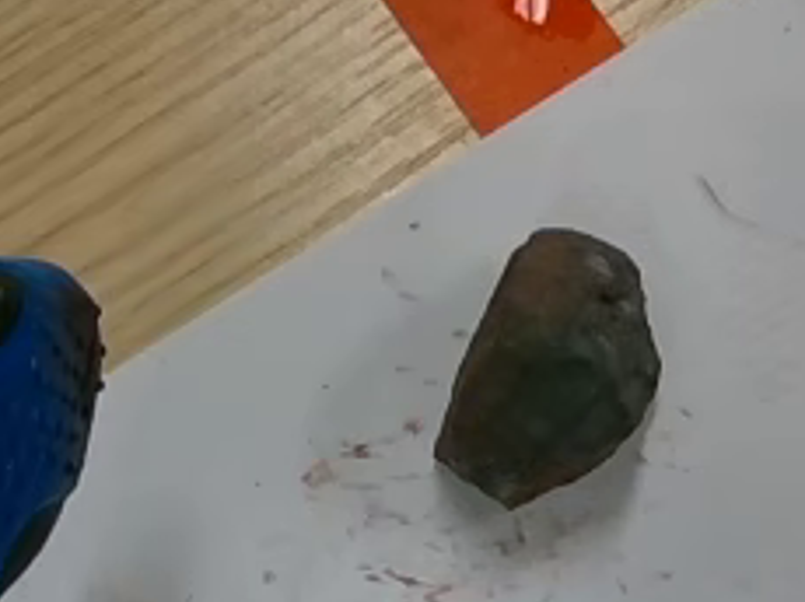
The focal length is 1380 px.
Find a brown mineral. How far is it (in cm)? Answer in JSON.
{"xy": [561, 362], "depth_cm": 12.7}
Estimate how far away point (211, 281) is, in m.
0.15
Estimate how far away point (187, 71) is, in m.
0.16
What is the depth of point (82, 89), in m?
0.16
